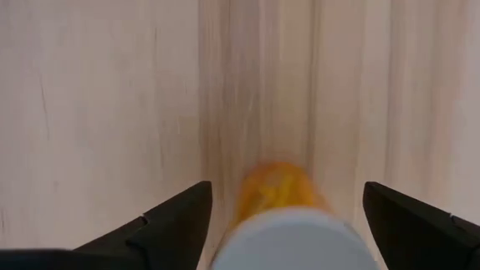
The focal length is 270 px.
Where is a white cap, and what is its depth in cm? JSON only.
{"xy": [293, 252], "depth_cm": 6.3}
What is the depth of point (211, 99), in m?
0.123
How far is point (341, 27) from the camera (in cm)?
11.8
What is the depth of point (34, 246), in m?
0.133
